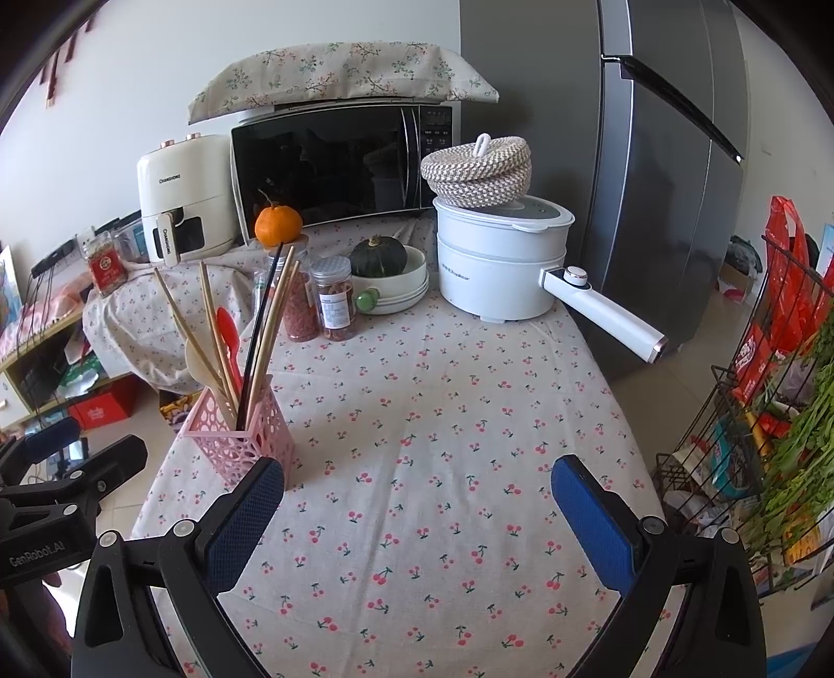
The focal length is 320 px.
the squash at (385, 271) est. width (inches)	3.9
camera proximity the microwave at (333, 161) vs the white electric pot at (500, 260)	white electric pot
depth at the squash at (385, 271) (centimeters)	50.0
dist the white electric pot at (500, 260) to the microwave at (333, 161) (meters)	0.381
